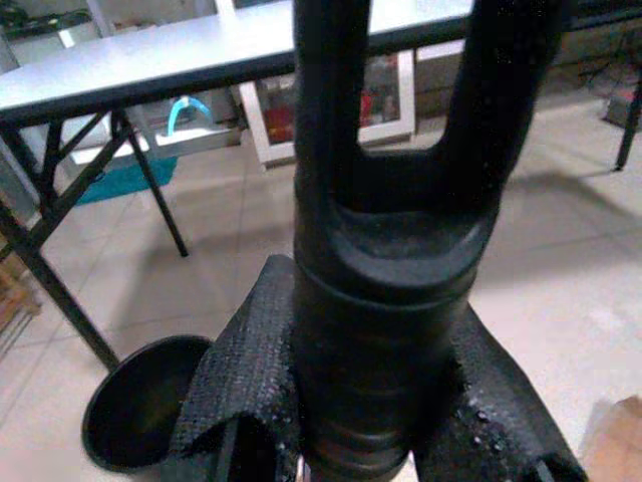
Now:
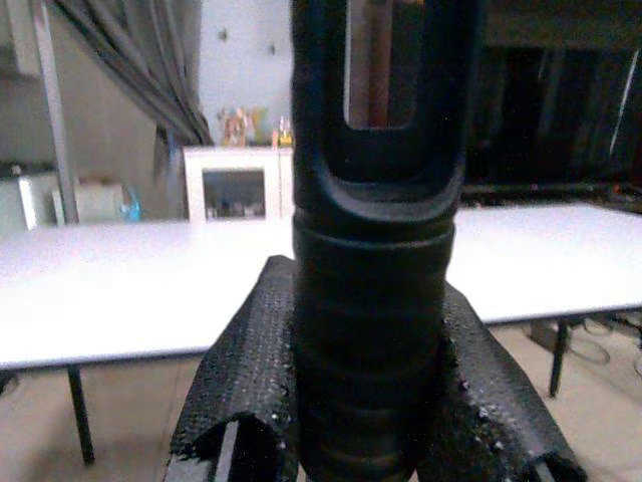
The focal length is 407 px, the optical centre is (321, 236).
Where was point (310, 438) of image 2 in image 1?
on the gripper
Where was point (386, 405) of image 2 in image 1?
on the gripper
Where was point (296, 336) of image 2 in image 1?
on the gripper
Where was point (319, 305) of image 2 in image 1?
on the gripper
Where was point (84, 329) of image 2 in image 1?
[124, 77]
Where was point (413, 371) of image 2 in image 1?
on the gripper
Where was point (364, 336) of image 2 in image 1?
on the gripper
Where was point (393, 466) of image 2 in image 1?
on the gripper
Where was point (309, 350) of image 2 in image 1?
on the gripper
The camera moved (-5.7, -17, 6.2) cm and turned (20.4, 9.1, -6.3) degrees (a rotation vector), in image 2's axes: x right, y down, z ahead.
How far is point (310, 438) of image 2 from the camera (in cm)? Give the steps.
Match in image 1: it moves with the camera, so can't triangulate
Estimated depth ≈ 7.0 cm
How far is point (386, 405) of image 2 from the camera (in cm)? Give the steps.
Match in image 1: it moves with the camera, so can't triangulate
Estimated depth ≈ 6.4 cm
